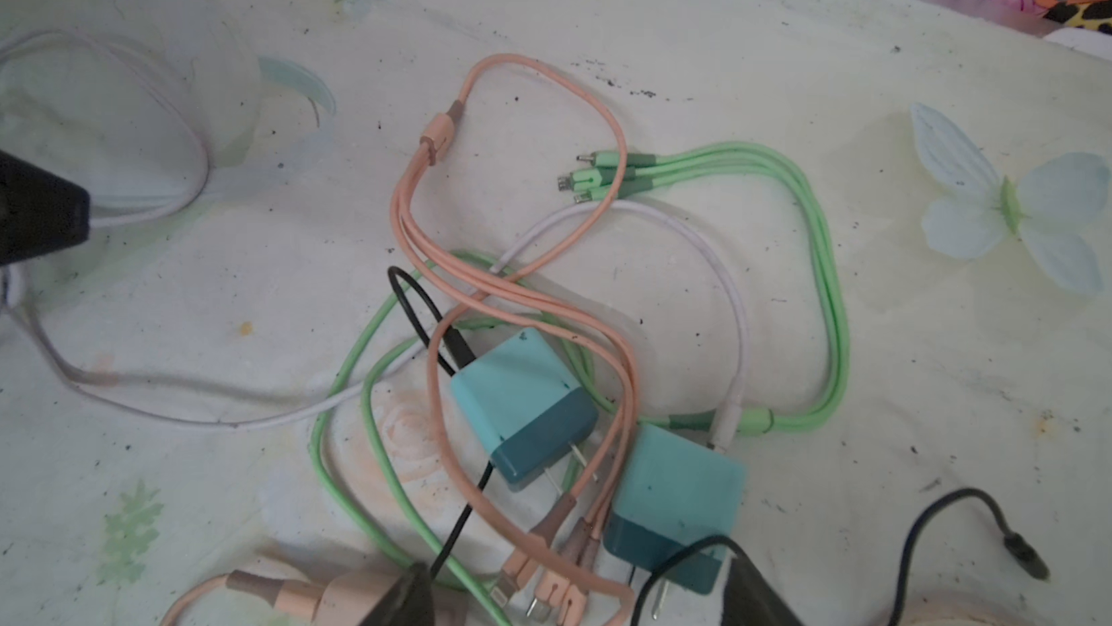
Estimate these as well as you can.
Query: Working leftmost-first in the camera view, which should be grasped before the other, the black connector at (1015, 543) or the teal adapter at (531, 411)?
Result: the teal adapter
Query: Which of the teal adapter or the black connector would a right-to-left scan of the image pass over first?
Result: the black connector
